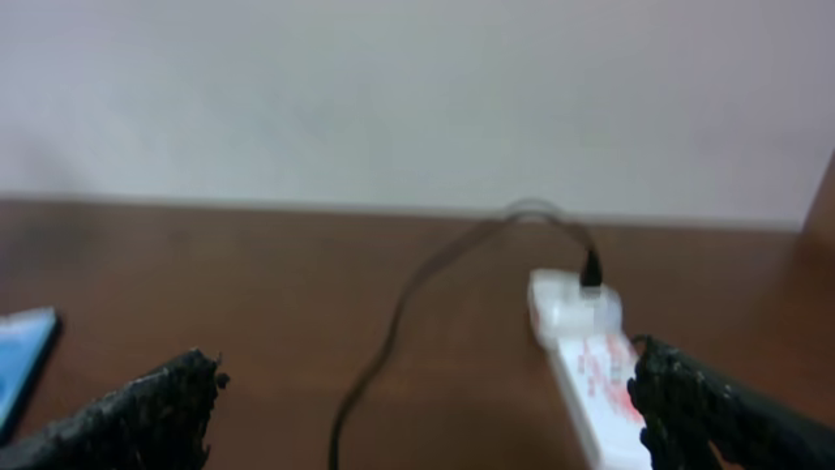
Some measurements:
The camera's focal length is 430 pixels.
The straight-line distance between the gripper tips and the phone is 44.2 cm.
